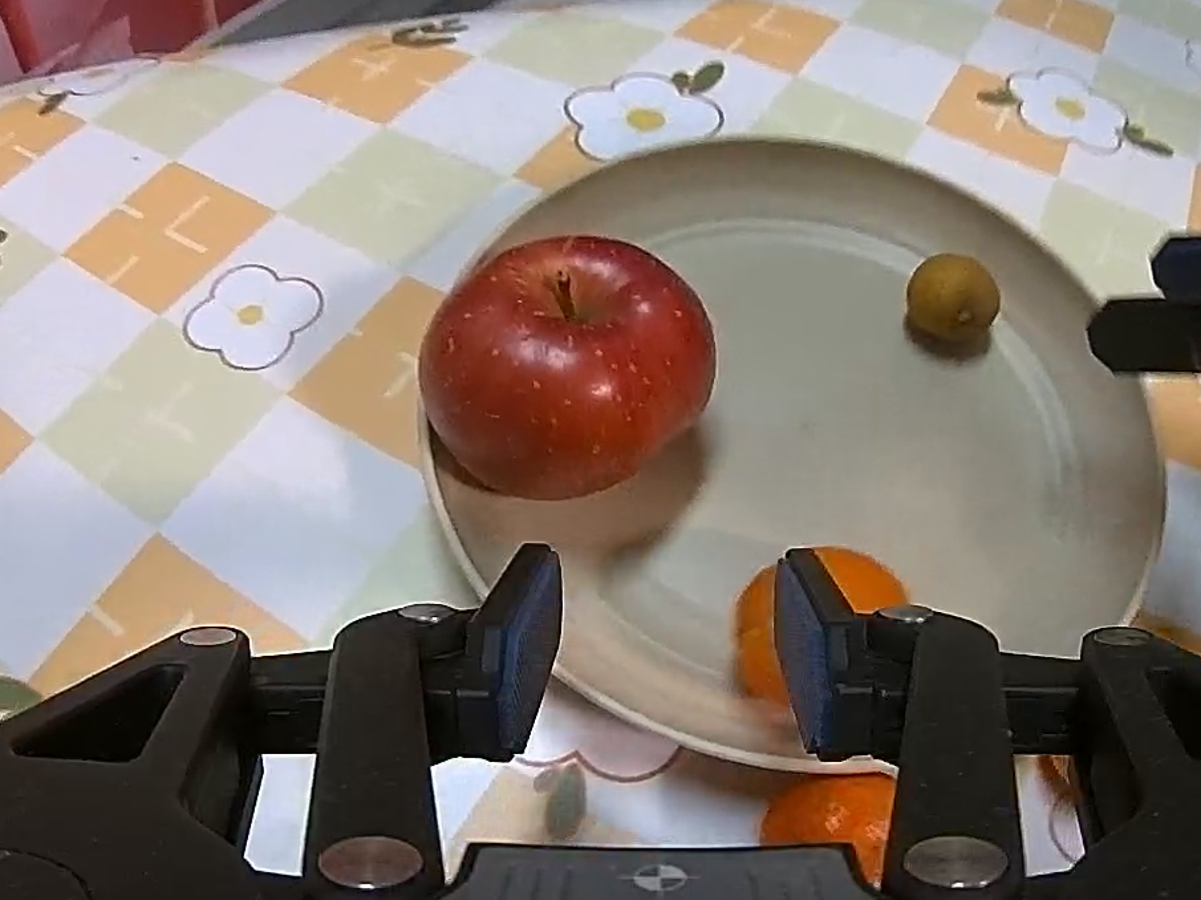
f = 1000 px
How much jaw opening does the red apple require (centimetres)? It measures about 6.5 cm.
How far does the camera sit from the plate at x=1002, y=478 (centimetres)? About 26.8 cm.
